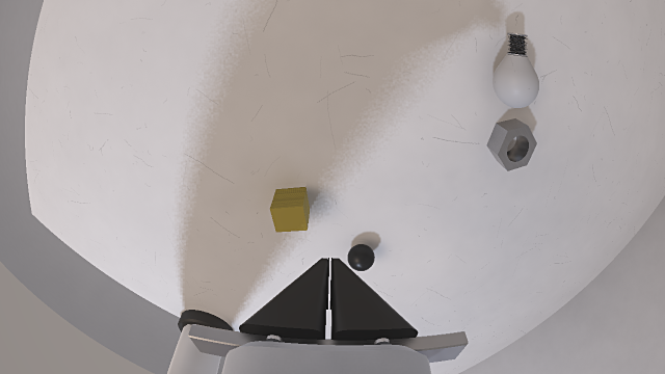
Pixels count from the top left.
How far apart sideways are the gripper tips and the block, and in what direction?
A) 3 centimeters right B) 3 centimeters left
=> B
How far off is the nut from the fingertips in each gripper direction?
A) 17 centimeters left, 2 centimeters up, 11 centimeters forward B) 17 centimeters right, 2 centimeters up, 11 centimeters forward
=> B
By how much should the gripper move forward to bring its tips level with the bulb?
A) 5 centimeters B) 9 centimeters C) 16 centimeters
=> B
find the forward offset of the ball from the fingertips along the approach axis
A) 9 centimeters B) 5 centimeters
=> A
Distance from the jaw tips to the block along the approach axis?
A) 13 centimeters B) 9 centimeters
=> B
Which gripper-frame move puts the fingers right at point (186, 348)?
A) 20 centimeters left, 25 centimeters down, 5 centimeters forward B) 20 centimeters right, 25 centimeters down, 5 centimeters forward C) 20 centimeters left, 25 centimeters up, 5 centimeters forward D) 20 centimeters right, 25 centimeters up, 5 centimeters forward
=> A
